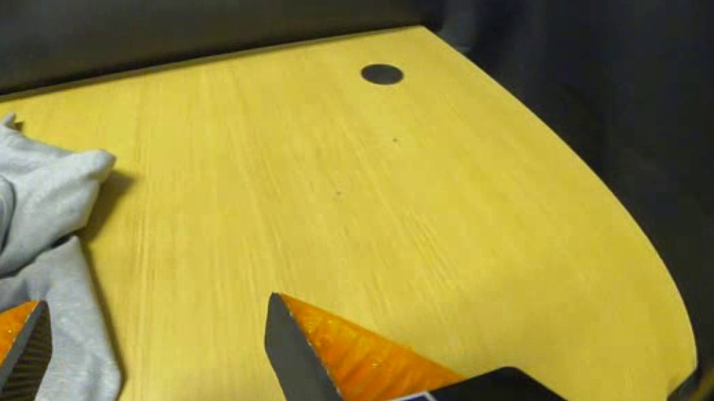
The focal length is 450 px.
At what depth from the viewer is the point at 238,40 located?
581 mm

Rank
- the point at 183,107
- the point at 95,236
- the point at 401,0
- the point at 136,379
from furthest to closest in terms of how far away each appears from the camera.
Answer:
the point at 401,0
the point at 183,107
the point at 95,236
the point at 136,379

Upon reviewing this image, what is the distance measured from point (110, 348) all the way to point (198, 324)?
2.50 inches

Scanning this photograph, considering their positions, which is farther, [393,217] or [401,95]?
[401,95]

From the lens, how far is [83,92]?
50.9 cm

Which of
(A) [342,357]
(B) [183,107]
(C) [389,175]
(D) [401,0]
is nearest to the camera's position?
(A) [342,357]

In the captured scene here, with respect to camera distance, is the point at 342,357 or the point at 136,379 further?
the point at 136,379

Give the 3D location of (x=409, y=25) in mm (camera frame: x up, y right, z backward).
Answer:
(310, 108, -678)

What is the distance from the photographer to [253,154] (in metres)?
0.43

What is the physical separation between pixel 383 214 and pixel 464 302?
0.11m

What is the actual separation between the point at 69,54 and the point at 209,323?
19.43 inches

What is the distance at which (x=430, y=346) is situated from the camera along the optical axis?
29.4cm

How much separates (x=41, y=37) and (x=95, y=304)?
18.40 inches

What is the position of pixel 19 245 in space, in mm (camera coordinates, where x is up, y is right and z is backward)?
(-50, -248, -261)

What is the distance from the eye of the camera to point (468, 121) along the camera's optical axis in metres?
0.49

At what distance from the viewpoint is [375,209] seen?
1.260ft

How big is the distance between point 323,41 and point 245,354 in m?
0.53

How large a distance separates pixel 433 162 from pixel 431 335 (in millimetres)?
198

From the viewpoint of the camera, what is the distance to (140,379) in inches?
9.65

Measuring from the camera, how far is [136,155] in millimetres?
416

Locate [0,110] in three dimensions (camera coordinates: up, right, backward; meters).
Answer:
(0.138, -0.506, -0.465)

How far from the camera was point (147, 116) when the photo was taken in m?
0.47

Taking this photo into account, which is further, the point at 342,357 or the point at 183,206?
the point at 183,206
